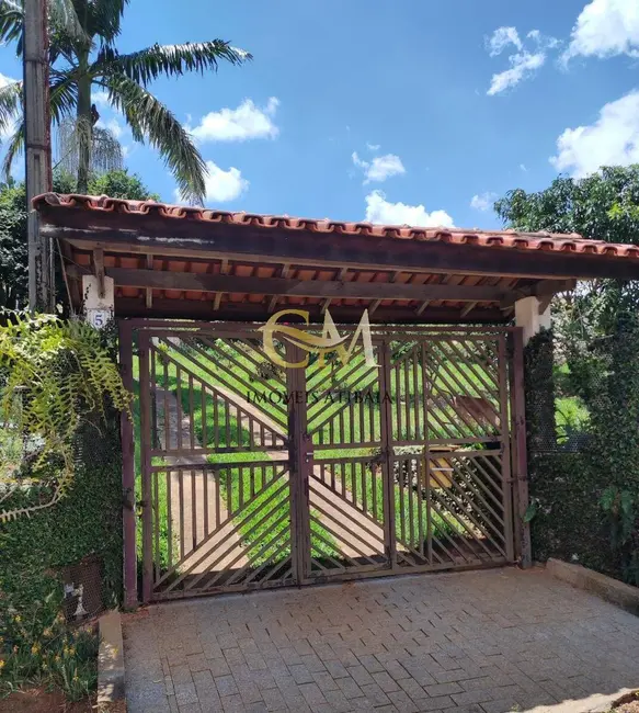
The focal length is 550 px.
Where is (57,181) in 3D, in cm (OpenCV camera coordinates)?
(-778, -519, 1631)

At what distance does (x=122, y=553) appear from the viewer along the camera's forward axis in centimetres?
447

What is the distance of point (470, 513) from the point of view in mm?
6016

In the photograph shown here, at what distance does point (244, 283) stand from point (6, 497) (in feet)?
7.86

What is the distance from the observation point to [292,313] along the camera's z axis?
516cm

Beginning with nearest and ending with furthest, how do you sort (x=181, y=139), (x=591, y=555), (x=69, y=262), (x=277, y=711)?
1. (x=277, y=711)
2. (x=69, y=262)
3. (x=591, y=555)
4. (x=181, y=139)

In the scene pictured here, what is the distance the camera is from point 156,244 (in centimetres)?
352

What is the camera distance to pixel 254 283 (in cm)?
476

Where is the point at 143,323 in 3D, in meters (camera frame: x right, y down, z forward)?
(-1.50, -0.28, 4.66)

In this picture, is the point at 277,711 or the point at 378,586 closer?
the point at 277,711

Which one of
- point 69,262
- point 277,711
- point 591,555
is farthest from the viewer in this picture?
point 591,555

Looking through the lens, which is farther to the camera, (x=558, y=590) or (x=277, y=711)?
(x=558, y=590)

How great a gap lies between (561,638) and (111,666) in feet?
10.2

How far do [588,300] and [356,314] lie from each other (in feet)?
7.64

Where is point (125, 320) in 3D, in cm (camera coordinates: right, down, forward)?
(-162, -30, 460)

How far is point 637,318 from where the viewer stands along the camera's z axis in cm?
499

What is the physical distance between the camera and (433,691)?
333cm

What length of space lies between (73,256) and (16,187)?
15113mm

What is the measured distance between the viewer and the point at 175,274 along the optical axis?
4.50 meters

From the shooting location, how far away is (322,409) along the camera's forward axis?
5242 mm

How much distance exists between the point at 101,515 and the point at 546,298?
4.48 m

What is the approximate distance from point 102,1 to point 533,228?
11318 millimetres

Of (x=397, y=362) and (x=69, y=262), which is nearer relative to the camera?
(x=69, y=262)
